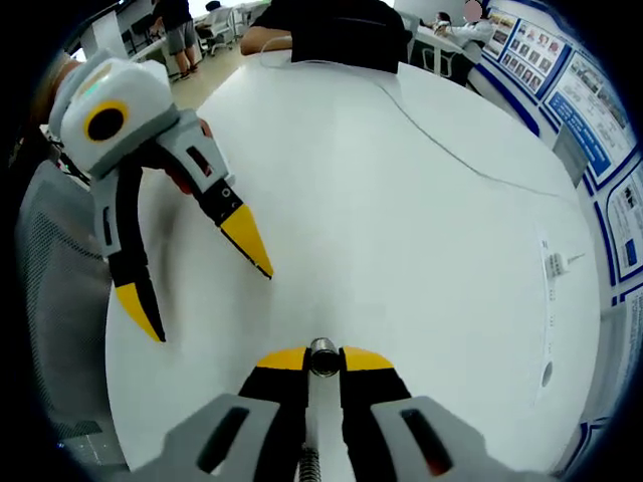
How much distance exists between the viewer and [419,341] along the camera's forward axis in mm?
153

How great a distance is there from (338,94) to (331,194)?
0.644ft

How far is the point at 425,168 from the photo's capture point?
219 mm

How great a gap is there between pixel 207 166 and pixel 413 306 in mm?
186

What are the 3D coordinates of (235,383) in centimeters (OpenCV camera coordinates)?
(-7.0, 10.7, 13.1)

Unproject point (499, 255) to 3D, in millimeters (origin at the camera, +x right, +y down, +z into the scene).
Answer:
(207, 9, 188)

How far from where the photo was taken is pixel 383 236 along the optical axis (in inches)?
7.22

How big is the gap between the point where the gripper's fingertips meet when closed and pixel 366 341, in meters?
0.040

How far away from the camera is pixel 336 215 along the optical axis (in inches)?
7.36

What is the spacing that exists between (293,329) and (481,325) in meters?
0.182

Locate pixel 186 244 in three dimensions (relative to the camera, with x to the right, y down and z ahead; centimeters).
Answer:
(-12.9, -0.3, 16.7)

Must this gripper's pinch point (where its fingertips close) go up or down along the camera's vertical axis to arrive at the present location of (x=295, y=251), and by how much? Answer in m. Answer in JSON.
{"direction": "up", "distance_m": 0.059}

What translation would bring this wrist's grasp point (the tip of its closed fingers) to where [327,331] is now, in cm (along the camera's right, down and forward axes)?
(-0.2, 0.2, 2.7)

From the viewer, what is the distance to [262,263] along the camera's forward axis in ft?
0.412

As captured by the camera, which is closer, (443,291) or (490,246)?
(443,291)

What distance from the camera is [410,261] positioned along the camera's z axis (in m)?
0.177

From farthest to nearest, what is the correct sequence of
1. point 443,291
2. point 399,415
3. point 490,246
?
1. point 490,246
2. point 443,291
3. point 399,415

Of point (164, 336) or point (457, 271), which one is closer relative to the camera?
point (164, 336)

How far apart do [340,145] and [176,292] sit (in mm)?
226

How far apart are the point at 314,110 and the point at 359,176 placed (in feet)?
0.414

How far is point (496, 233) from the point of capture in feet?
0.650

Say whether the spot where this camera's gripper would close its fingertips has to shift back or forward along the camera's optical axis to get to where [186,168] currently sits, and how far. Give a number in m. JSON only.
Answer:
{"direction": "back", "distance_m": 0.022}

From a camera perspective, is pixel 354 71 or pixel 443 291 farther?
pixel 354 71

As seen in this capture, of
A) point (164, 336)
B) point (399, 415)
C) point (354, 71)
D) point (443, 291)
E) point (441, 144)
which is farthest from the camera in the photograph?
point (354, 71)

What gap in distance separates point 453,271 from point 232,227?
0.628 ft

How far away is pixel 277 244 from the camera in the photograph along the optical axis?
0.569 ft

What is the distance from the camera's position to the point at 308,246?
0.574ft
